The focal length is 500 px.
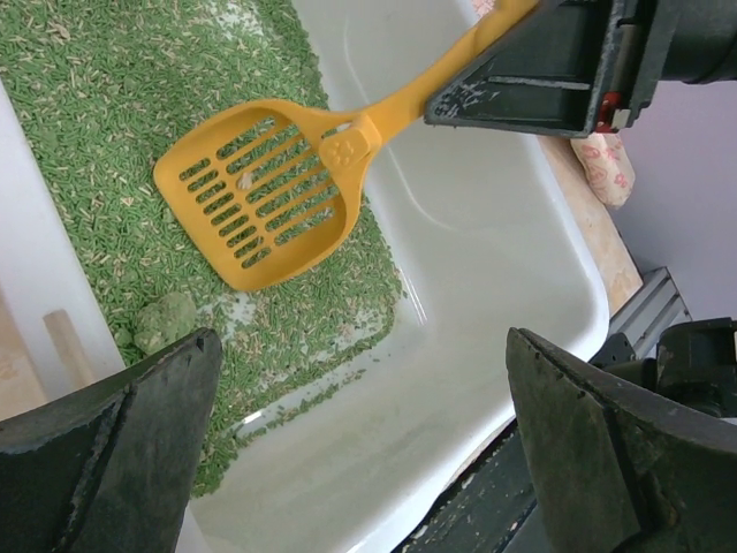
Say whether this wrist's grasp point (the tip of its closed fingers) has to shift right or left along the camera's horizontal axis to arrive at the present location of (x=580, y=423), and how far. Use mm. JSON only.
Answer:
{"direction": "right", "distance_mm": 44}

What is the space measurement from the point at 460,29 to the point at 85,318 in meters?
0.31

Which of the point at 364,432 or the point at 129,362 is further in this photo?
the point at 364,432

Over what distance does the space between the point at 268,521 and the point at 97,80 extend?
0.964 feet

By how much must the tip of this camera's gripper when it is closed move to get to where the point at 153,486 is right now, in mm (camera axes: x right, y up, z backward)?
(-42, -24, 47)

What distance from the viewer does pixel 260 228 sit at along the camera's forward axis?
0.31 metres

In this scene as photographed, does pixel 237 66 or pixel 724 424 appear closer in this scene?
pixel 724 424

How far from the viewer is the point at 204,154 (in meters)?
0.29

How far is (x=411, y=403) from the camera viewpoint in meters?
0.39

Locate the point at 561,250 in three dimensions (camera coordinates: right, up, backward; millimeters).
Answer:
(130, 18, -337)

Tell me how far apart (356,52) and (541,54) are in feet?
0.74

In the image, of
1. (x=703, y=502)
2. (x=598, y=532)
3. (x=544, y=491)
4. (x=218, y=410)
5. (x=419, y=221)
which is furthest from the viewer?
(x=419, y=221)

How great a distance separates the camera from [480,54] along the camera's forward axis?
24.1 centimetres

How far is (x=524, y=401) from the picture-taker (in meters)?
0.13

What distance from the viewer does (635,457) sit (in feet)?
0.26

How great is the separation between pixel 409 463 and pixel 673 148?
27.08 inches

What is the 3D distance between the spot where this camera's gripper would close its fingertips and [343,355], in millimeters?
226

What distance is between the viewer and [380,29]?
0.40m

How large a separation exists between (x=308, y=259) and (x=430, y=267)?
0.14 m

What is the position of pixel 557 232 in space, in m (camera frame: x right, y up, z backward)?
(0.128, 0.030, -0.337)

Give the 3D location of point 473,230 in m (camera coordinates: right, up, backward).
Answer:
(0.080, 0.035, -0.381)

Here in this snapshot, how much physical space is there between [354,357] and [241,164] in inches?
6.43

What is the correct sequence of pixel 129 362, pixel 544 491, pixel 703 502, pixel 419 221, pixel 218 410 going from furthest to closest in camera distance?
pixel 419 221, pixel 218 410, pixel 129 362, pixel 544 491, pixel 703 502

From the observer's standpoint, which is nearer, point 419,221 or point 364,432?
point 364,432

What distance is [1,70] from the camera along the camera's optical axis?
262 millimetres

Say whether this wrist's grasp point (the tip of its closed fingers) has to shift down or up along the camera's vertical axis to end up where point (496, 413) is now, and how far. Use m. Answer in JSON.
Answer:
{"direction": "down", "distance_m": 0.047}

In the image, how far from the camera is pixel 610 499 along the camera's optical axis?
0.09 metres
